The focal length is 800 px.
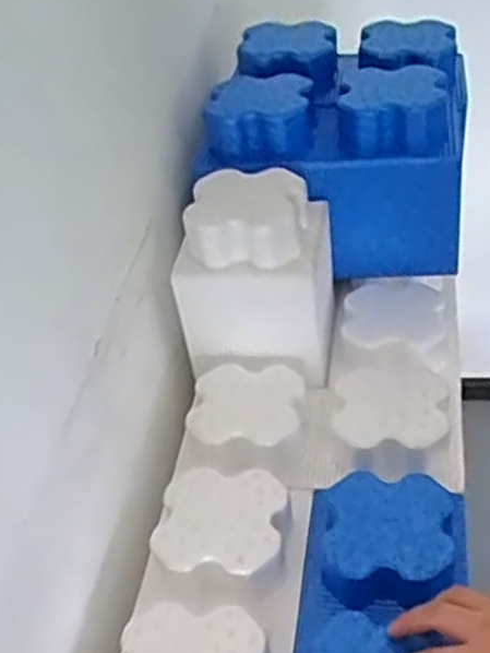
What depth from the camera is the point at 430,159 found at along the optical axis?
883 mm

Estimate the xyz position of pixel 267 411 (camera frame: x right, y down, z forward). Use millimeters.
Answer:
(24, 87, 815)

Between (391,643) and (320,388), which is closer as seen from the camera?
(391,643)

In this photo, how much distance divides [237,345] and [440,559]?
342 mm

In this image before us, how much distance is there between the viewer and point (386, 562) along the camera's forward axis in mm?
648

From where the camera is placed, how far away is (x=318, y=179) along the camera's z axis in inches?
36.72

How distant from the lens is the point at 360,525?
2.245ft

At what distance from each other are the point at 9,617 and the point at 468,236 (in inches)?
74.17

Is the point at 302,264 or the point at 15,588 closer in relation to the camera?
the point at 15,588

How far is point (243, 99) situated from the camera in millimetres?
937

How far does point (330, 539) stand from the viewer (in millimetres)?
692

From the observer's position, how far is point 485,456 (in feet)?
6.71

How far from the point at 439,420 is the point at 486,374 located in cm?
145.4

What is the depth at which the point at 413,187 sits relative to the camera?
91.0 cm

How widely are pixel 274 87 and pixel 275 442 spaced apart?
1.410 feet

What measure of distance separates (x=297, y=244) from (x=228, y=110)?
191 mm

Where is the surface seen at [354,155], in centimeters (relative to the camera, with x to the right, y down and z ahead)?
(12.2, -18.5, 90.2)

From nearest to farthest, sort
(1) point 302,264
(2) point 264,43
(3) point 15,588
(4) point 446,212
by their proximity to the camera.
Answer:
(3) point 15,588 → (1) point 302,264 → (4) point 446,212 → (2) point 264,43

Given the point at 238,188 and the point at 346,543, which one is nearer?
the point at 346,543

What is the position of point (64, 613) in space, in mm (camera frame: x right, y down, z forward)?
(-152, 242, 664)

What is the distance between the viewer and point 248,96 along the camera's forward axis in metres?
0.94

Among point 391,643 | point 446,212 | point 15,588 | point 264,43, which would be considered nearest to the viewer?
point 391,643

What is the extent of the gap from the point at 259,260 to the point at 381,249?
0.21 meters
